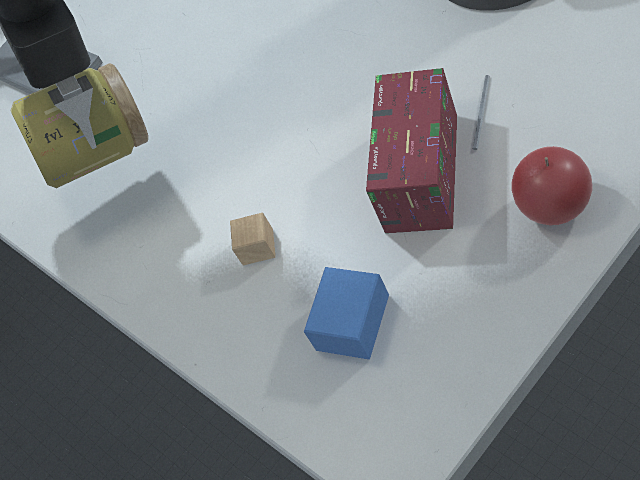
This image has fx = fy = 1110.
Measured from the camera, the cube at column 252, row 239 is 99.8 centimetres away.
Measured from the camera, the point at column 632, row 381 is 170.2 centimetres away.
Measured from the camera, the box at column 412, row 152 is 94.8 centimetres away.
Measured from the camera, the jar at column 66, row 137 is 96.6 centimetres away.
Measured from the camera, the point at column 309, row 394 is 93.8 centimetres away.
